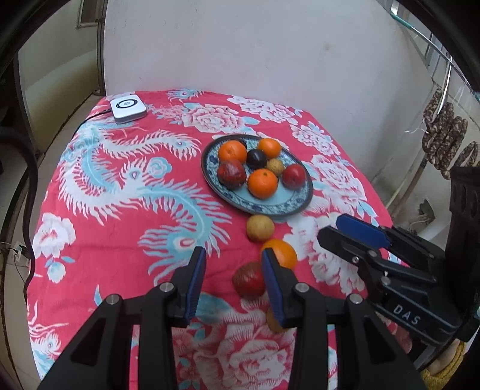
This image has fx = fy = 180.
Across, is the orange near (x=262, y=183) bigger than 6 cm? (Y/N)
N
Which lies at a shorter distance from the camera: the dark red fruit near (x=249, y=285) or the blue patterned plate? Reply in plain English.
It looks like the dark red fruit is nearer.
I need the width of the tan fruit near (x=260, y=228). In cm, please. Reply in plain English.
Maybe 2.6 cm.
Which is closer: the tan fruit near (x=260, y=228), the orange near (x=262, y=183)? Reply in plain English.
Should be the tan fruit.
